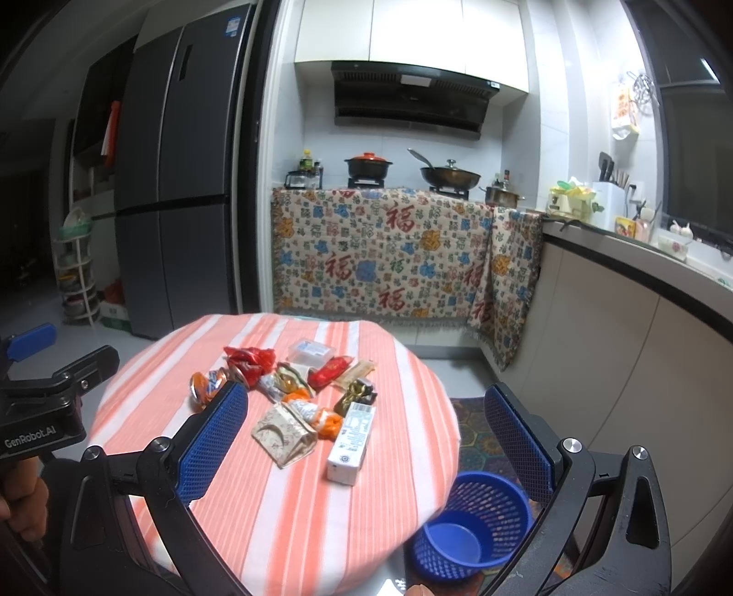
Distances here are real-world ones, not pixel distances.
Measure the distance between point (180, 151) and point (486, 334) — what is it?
5.848 ft

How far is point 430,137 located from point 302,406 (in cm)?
185.1

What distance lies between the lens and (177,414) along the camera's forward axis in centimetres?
39.8

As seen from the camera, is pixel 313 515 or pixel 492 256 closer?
pixel 313 515

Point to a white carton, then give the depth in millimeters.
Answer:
(351, 443), 344 millimeters

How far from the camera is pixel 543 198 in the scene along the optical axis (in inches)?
50.12

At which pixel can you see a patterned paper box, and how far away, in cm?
(281, 433), 36.4 cm

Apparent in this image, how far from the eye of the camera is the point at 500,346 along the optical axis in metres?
1.134

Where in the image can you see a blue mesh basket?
[471,527]

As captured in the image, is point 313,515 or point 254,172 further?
point 254,172

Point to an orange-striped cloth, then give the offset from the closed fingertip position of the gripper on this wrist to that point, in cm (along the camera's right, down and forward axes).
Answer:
(284, 504), offset (-10.2, 22.3, 15.7)

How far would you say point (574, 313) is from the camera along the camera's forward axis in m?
0.684

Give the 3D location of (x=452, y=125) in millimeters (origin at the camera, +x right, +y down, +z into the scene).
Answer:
(596, -1184, 1562)

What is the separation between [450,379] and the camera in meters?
1.342

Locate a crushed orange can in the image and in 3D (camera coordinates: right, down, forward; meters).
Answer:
[207, 389], at (-0.266, 0.147, 0.417)

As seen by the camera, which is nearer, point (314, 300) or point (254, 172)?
point (254, 172)

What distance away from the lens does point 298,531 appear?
25.3 cm

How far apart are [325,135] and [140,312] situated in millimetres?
1684

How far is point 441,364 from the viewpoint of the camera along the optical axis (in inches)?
57.28

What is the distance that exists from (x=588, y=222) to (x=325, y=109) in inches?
67.61

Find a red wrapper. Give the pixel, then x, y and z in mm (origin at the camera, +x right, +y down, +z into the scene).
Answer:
(249, 356), at (-219, 104, 512)

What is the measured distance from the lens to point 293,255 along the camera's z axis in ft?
4.231

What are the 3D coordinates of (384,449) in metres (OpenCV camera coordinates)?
(0.033, 0.225, 0.393)
